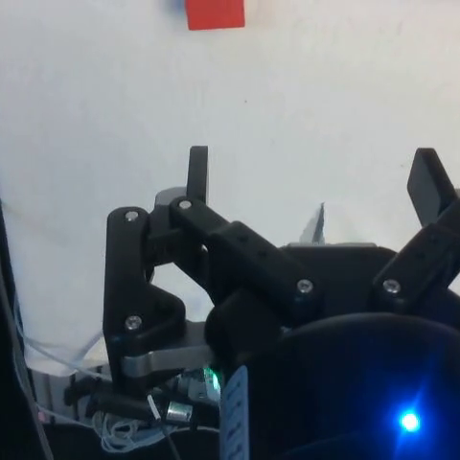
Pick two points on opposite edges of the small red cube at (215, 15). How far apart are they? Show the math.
True span ≈ 4.8 cm
Edge pixels: (187, 15), (244, 15)
Apparent span = 244 - 187 = 57 px
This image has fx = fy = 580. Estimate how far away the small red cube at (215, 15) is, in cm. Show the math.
Depth = focal length * true span / apparent span = 580 * 4.8 / 57 = 48.8 cm
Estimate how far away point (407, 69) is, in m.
0.59
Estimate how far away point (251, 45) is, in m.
0.56
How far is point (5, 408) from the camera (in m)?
1.04
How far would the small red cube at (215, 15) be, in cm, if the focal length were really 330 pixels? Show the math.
Depth = focal length * true span / apparent span = 330 * 4.8 / 57 = 27.8 cm
